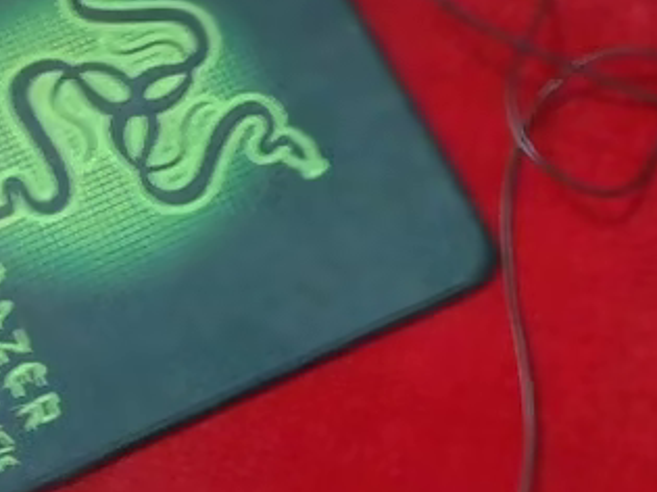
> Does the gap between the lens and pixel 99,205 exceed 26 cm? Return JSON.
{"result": true}
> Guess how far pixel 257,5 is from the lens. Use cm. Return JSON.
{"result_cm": 54.8}
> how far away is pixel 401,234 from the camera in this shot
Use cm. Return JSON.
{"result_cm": 50.1}
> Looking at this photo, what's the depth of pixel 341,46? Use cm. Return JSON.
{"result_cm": 53.8}
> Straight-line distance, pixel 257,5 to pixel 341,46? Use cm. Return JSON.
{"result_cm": 4.1}
